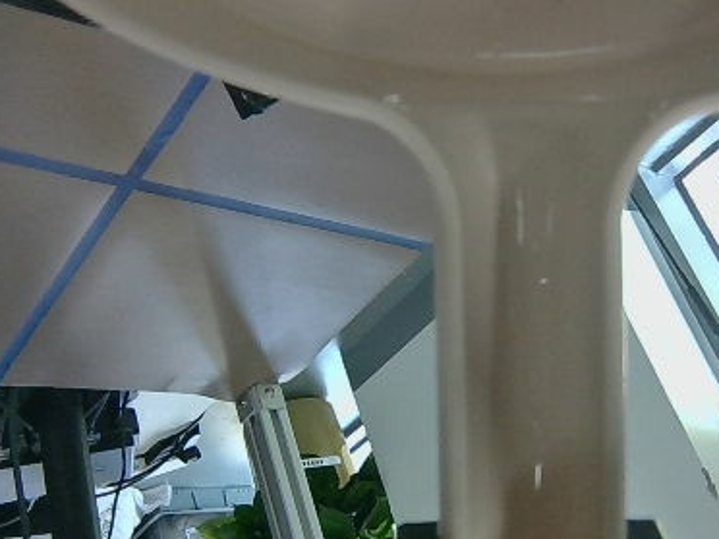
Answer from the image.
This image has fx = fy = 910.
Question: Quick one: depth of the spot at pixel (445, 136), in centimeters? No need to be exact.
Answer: 15 centimeters

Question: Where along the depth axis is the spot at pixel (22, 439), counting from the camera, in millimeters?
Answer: 818 millimeters

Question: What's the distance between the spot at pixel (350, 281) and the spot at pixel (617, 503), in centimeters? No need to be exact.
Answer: 57 centimeters

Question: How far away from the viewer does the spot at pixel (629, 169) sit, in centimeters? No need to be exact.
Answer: 15 centimeters

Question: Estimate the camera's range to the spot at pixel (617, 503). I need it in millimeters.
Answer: 138 millimeters

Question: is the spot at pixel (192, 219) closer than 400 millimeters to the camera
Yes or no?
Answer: No

